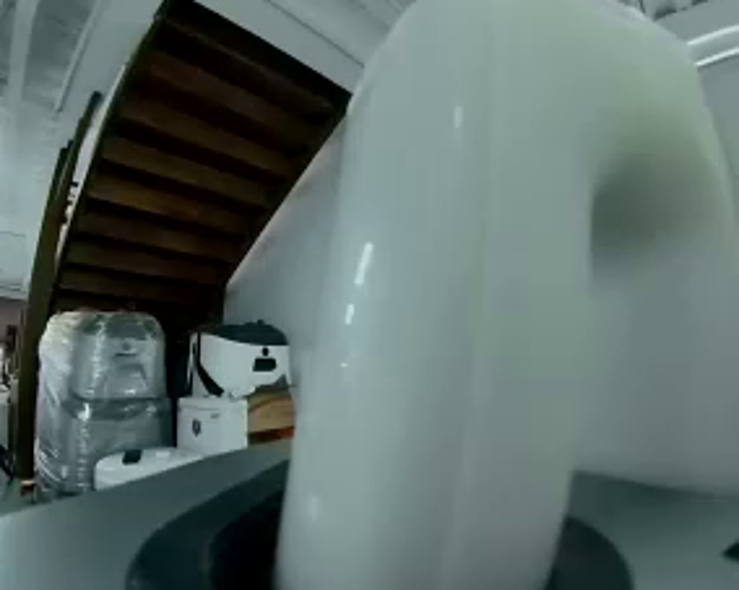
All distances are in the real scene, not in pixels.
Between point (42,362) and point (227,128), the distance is 174 cm.
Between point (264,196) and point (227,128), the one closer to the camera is point (227,128).
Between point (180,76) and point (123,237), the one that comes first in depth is point (180,76).
